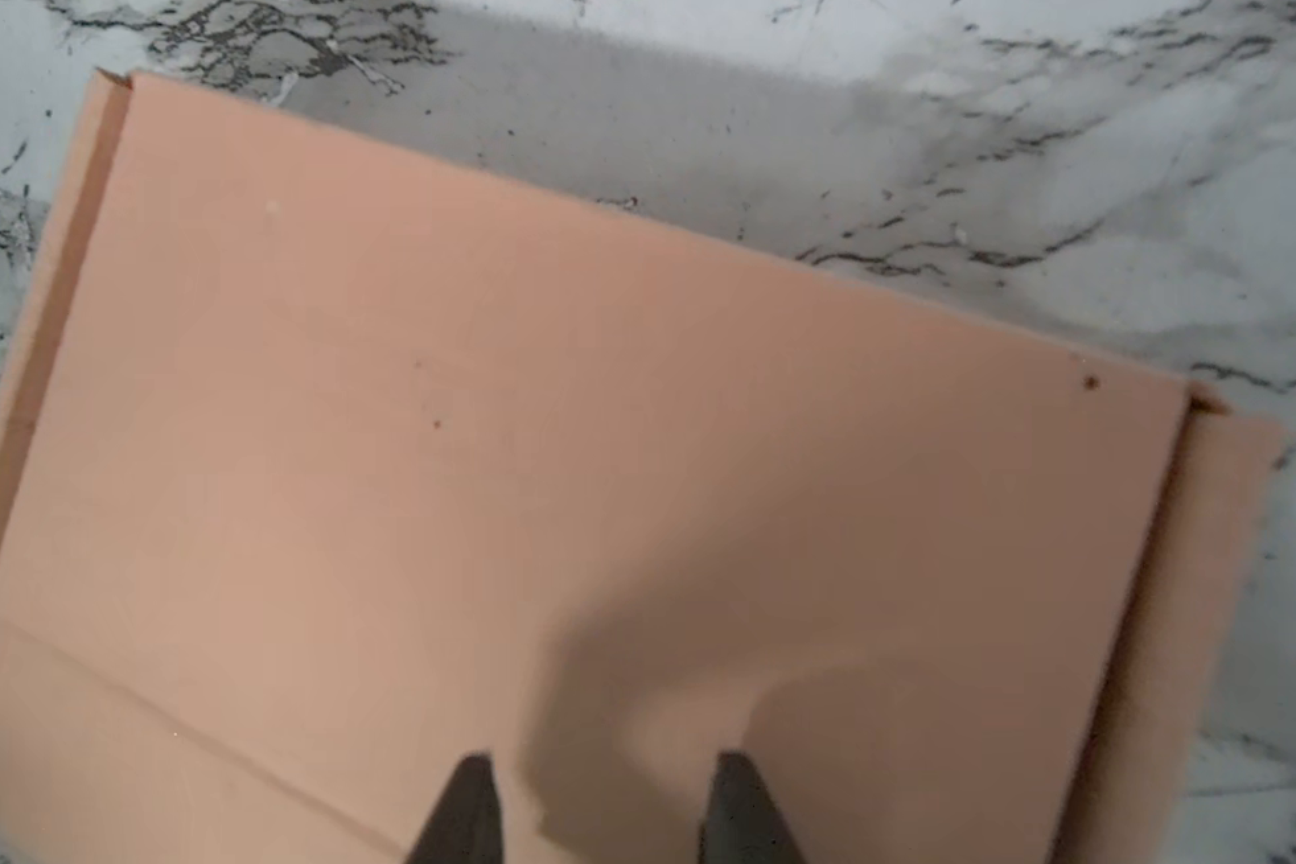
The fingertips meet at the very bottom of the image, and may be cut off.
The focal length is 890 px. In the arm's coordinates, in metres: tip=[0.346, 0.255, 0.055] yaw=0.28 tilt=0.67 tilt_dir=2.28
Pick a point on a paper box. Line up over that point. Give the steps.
Paper box: pixel (543, 506)
Going straight down, the gripper lands at: (616, 819)
Offset right in the picture ≈ -0.008 m
Offset up in the picture ≈ 0.030 m
Picture right, in the arm's axes = (cos(yaw), sin(yaw)) = (cos(0.28), sin(0.28)) = (0.961, 0.276)
Picture up, in the arm's axes = (-sin(yaw), cos(yaw)) = (-0.276, 0.961)
Move = offset right × picture right + offset up × picture up = -0.008 × (0.961, 0.276) + 0.030 × (-0.276, 0.961) = (-0.016, 0.027) m
Target = tip + move = (0.346, 0.255) + (-0.016, 0.027) = (0.330, 0.282) m
Length of the move = √((-0.016)² + 0.027²) = 0.031 m
Already lined up (within 0.02 m)? 0.031 ≥ 0.02, so no
